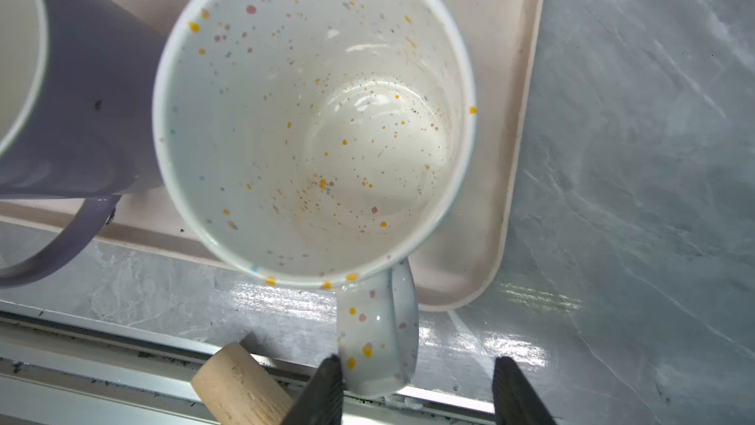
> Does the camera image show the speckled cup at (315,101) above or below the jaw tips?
above
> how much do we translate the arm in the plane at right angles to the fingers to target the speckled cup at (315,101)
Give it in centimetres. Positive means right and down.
[-4.8, -5.0]
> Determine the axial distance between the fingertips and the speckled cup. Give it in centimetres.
9.1
